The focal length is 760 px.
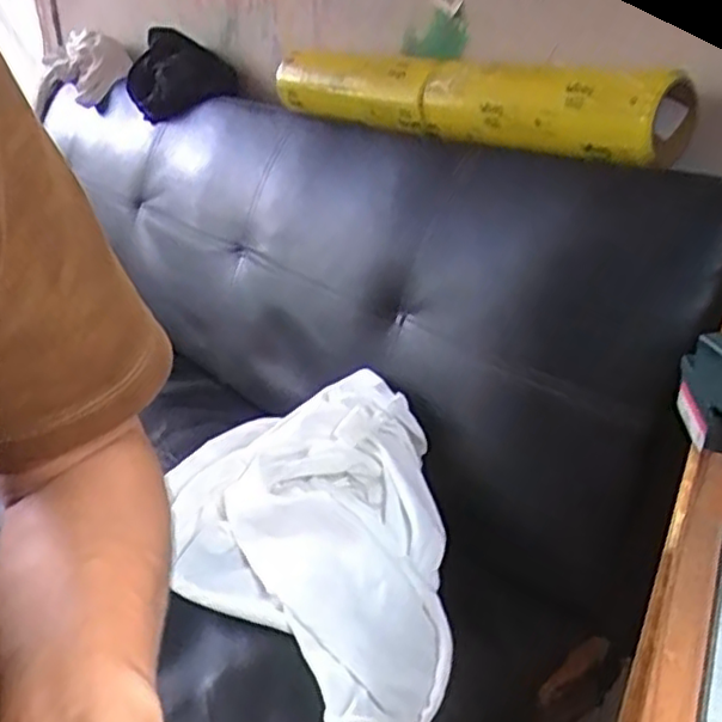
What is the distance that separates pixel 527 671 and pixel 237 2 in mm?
1242

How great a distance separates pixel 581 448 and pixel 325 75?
669 mm

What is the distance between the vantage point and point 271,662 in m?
0.713

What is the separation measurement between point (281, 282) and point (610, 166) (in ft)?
1.807

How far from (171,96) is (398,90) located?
640 mm

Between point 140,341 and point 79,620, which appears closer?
point 79,620

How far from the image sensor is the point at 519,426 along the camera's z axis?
88.5cm

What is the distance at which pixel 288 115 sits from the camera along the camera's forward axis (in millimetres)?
1232

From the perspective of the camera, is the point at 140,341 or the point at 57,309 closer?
the point at 57,309

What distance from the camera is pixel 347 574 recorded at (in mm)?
747

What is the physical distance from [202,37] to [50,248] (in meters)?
1.407

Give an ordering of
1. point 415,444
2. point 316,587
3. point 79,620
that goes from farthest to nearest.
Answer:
point 415,444, point 316,587, point 79,620

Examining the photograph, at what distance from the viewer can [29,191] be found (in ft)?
0.903

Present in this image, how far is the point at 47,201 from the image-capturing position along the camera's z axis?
28.4cm

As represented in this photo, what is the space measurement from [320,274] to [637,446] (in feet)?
1.626

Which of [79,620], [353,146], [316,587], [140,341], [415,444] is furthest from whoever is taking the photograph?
[353,146]

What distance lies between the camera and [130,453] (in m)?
0.376

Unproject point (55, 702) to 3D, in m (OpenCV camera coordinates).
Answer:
(-0.100, 0.112, 0.249)

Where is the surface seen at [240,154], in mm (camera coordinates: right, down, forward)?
(-205, -352, 1296)

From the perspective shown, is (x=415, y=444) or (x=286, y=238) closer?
(x=415, y=444)

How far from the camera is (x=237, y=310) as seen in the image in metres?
1.251

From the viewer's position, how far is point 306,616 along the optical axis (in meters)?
0.733

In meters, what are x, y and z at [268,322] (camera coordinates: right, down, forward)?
(-0.145, -0.061, 1.186)
